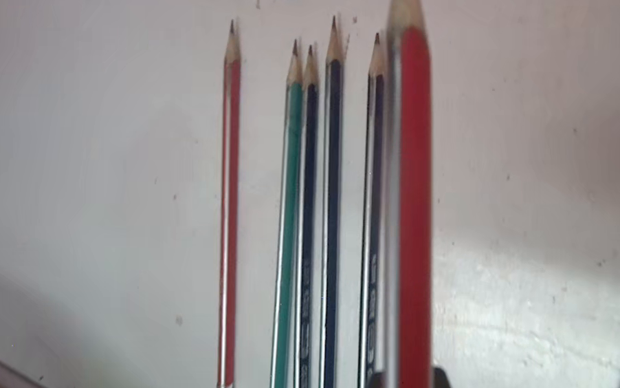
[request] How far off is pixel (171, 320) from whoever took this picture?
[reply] Approx. 28.5 centimetres
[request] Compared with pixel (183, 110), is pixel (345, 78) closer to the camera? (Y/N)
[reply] Y
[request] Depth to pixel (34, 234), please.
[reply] Approx. 35.8 centimetres
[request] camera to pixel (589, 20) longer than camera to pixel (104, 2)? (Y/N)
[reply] N
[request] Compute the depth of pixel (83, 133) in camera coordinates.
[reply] Approx. 31.9 centimetres
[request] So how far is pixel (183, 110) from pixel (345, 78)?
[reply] Approx. 10.2 centimetres
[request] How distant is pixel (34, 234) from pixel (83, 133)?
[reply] Approx. 8.0 centimetres
